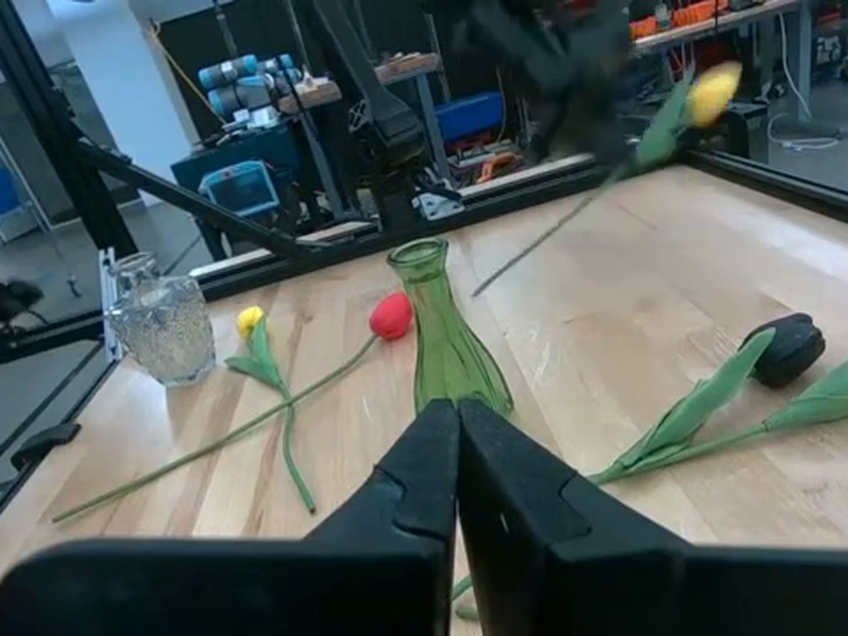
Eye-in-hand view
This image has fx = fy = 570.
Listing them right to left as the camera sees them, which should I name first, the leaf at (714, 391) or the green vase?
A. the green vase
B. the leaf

B

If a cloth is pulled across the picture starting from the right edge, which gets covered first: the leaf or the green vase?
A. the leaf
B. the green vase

A

